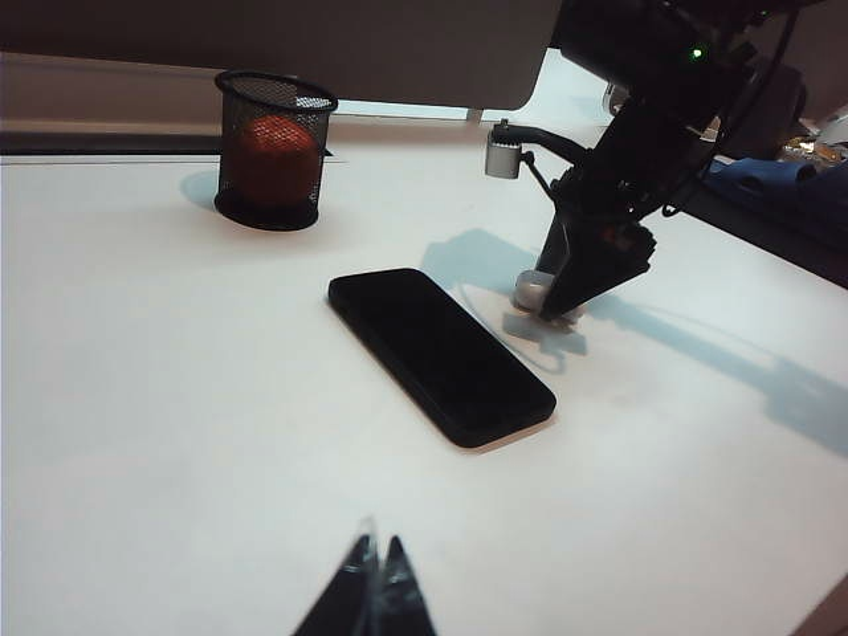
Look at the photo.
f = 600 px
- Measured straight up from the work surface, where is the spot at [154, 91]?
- 2.8 cm.
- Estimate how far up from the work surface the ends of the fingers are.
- 13.7 cm.
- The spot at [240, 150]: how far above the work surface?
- 5.3 cm.
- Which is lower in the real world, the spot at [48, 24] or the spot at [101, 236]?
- The spot at [101, 236].
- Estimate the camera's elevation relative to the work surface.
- 22.0 cm.
